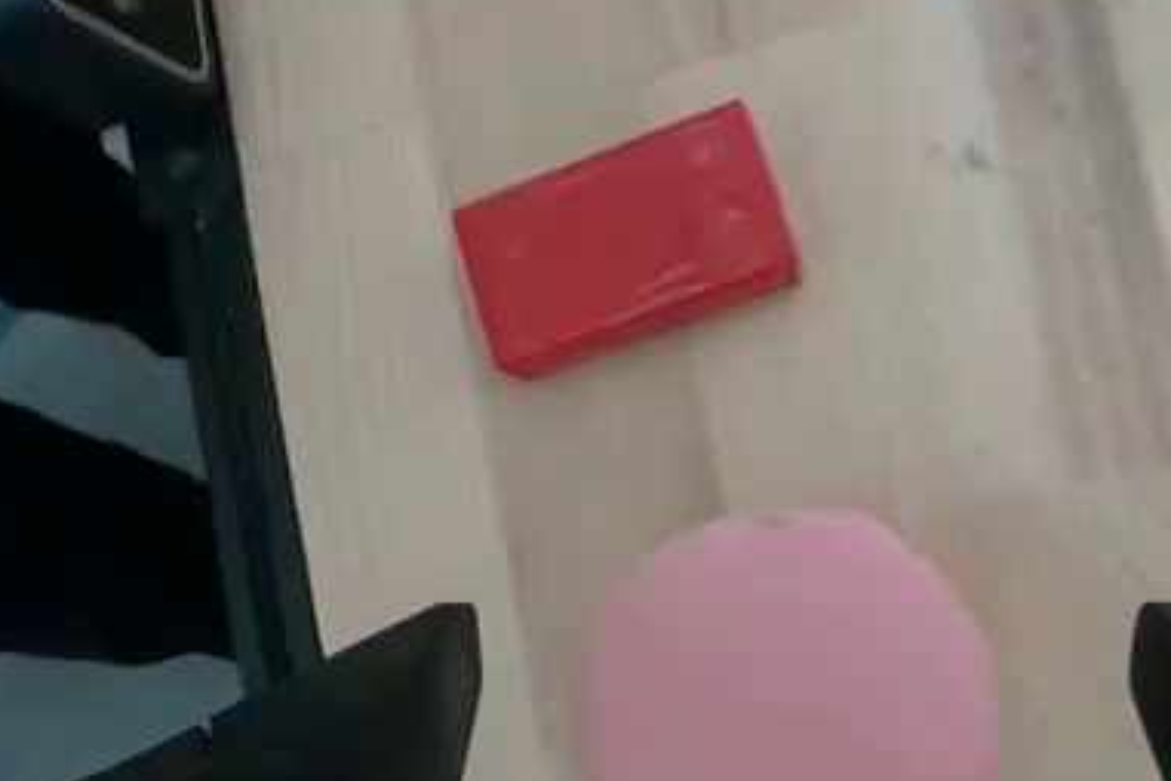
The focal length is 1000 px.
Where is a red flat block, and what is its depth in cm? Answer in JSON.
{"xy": [628, 238], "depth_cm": 18.9}
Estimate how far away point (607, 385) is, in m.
0.205
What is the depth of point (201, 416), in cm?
21.9
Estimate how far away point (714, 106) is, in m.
0.204
